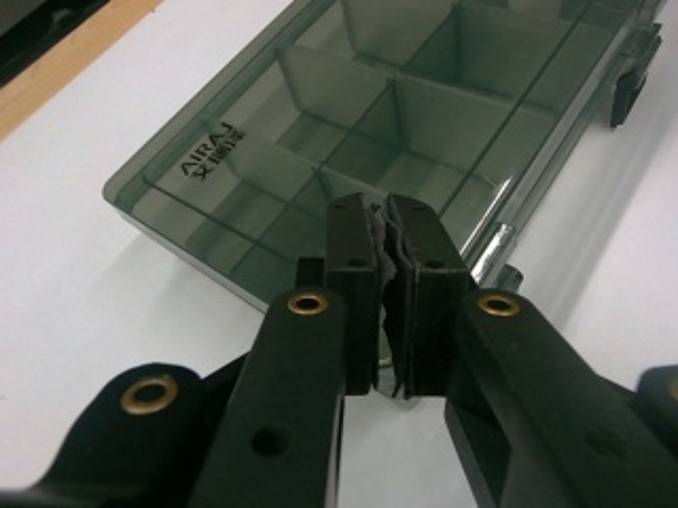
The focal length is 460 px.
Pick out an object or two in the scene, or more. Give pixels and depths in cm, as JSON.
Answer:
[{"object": "smoky compartment box", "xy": [403, 117], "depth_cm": 18.9}]

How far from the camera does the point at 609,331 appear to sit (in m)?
0.15

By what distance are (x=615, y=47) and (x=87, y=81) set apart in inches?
11.86

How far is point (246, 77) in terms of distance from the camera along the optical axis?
7.93 inches

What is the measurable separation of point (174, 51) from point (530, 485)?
0.32m

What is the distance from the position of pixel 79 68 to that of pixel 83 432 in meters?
0.38

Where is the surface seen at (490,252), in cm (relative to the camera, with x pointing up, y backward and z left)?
(0.0, -13.0, -4.3)

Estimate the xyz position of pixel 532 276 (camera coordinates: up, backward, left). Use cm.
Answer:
(-0.8, -16.8, -7.1)

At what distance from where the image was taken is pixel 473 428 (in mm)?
76

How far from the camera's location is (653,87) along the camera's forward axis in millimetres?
199

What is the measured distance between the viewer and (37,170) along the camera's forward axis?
267mm

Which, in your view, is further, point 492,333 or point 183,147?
point 183,147

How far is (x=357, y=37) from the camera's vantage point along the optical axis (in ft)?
0.79

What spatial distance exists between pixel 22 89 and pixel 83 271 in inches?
8.97

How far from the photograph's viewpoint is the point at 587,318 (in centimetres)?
15.5

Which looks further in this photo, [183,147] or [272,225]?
[183,147]

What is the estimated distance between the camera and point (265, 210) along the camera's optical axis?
6.16 inches

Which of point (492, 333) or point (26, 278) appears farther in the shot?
point (26, 278)
